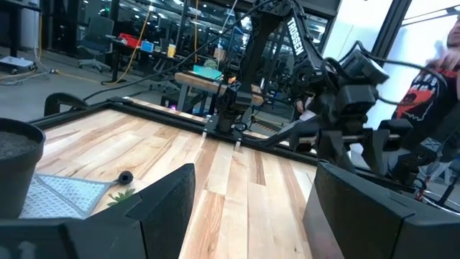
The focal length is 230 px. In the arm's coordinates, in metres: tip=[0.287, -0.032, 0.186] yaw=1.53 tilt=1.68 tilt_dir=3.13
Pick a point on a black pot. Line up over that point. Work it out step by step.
Black pot: pixel (18, 165)
Going straight down, the gripper lands: below the picture
Error right in the picture ≈ -0.210 m
Error up in the picture ≈ 0.122 m
Picture right, in the arm's axes = (cos(yaw), sin(yaw)) = (cos(1.53), sin(1.53)) = (0.041, 0.999)
Picture up, in the arm's axes = (-sin(yaw), cos(yaw)) = (-0.999, 0.041)
Move = error right × picture right + error up × picture up = -0.210 × (0.041, 0.999) + 0.122 × (-0.999, 0.041) = (-0.130, -0.205) m
New position = tip + move = (0.287, -0.032) + (-0.130, -0.205) = (0.157, -0.237) m
Length of the move = √((-0.130)² + (-0.205)²) = 0.243 m
Lined up already (within 0.02 m)? 0.243 ≥ 0.02, so no
